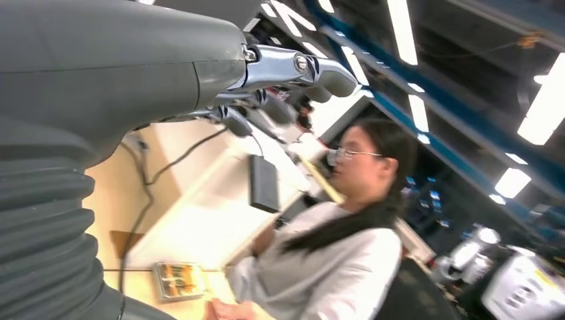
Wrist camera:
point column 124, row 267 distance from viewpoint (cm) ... 38.2
